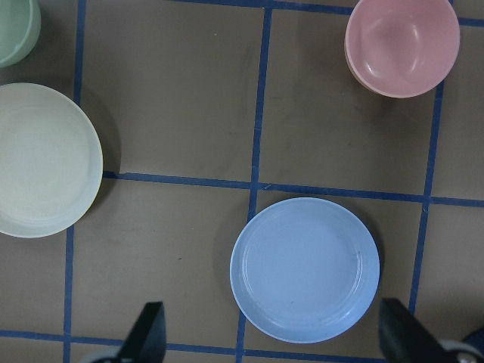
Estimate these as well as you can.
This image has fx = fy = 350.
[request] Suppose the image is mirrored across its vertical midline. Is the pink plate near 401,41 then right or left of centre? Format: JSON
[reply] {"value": "left"}
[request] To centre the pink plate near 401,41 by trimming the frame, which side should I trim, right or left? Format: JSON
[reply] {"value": "left"}
